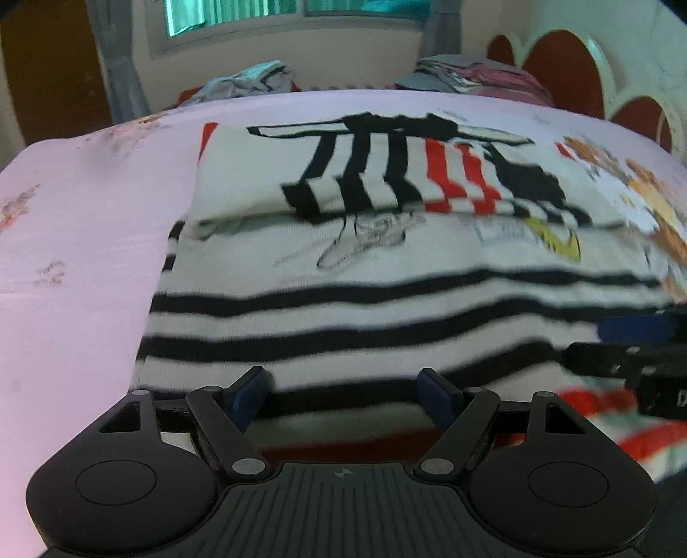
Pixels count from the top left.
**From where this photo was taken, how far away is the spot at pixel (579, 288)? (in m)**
About 0.194 m.

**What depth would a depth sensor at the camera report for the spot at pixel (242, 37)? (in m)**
It's 1.250 m away.

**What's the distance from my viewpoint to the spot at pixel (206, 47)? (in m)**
The spot at pixel (206, 47) sits about 1.237 m away.

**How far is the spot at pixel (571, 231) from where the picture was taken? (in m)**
I'd estimate 0.237 m.

